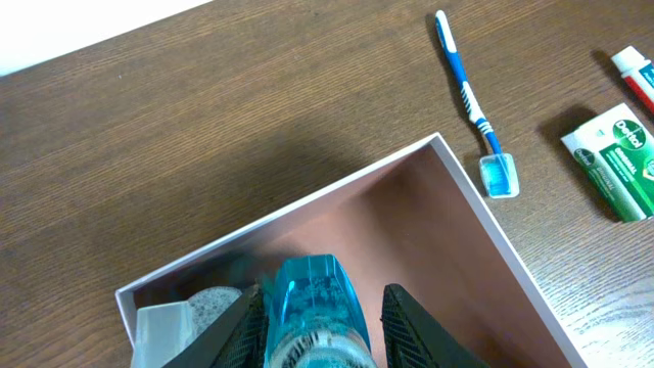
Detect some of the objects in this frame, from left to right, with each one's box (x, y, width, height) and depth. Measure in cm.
1. white cardboard box: [115, 133, 471, 234]; 27.0 cm
2. blue toothbrush: [435, 10, 84, 188]; 27.3 cm
3. green soap box: [562, 103, 92, 119]; 26.8 cm

